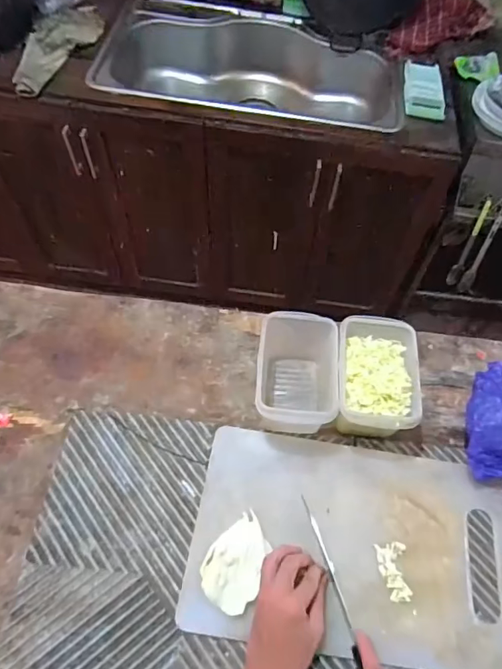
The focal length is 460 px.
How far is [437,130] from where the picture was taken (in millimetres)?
1228

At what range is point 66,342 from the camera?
72.6 cm

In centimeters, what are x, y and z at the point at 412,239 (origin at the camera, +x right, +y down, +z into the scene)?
(50.1, -29.2, 143.4)

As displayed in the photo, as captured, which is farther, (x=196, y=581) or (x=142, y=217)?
(x=142, y=217)

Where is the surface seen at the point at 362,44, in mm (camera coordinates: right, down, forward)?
(336, -864, 1421)

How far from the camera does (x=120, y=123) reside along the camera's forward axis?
1358 mm

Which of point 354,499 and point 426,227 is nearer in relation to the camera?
point 354,499

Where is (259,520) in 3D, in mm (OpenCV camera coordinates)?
(11, 236, 572)

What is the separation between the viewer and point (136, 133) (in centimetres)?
138.8

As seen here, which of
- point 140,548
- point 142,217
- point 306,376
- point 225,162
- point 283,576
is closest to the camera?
point 283,576

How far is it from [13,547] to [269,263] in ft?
3.91

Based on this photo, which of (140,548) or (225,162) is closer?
(140,548)

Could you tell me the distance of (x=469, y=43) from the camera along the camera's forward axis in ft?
4.55

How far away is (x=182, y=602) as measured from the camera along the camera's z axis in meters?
0.52

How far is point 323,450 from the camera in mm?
617

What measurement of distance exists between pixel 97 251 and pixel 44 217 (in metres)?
0.19

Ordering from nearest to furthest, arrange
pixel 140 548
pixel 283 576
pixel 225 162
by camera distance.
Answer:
pixel 283 576 < pixel 140 548 < pixel 225 162

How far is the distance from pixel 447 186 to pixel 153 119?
85.1 centimetres

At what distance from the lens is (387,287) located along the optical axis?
5.130ft

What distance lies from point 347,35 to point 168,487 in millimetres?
1419

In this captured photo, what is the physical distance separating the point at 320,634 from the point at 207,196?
1267 millimetres

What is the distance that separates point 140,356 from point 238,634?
0.40 m

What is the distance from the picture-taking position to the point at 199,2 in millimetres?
1493
